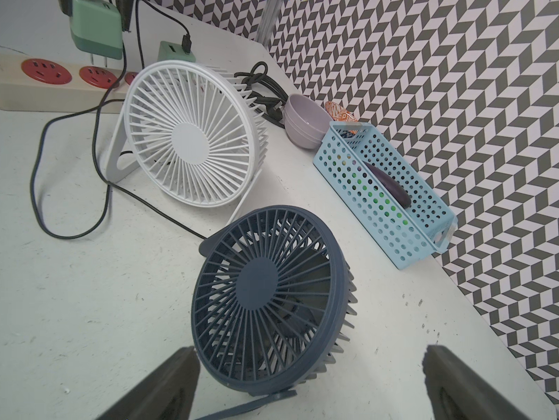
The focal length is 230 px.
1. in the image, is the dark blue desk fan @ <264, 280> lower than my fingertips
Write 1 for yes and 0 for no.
0
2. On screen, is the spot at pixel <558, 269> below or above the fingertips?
above
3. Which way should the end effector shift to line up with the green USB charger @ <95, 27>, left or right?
left
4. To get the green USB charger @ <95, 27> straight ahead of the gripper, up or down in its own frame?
up
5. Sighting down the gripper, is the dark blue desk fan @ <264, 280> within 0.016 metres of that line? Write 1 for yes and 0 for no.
0
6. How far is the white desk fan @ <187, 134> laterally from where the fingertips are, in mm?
left 108 millimetres
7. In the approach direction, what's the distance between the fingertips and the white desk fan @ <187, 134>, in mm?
173 millimetres
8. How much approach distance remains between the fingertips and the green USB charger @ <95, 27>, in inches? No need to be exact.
10 inches
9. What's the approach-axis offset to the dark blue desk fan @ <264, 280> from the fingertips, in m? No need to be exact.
0.07 metres
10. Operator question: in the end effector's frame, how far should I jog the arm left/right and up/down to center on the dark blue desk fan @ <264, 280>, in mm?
left 26 millimetres, down 26 millimetres
